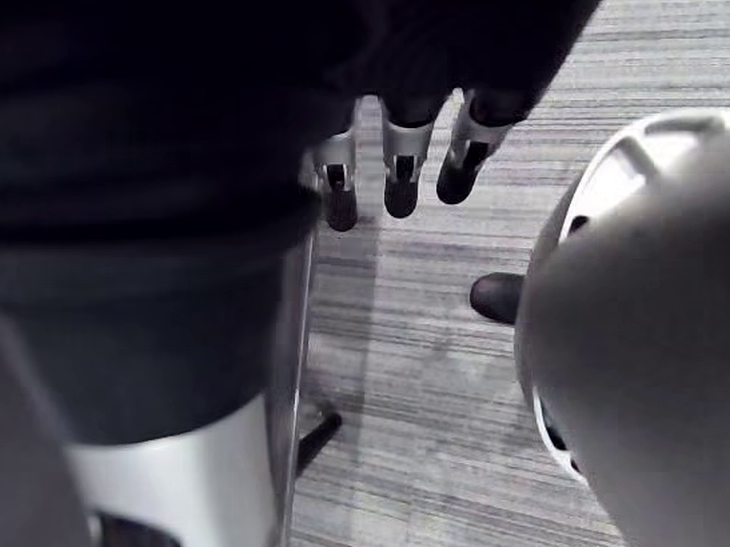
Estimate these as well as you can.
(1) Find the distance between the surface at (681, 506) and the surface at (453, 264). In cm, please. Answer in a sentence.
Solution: The distance is about 51.4 centimeters.
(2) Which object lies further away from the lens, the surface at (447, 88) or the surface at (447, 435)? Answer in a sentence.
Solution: It would be the surface at (447, 435).
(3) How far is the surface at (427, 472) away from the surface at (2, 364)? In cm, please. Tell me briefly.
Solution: Around 59.4 centimeters, point to point.
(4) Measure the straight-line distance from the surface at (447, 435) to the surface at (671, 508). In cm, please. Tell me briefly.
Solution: approx 52.9 centimeters
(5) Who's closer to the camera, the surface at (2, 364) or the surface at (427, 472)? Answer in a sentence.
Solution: The nearer one is the surface at (2, 364).
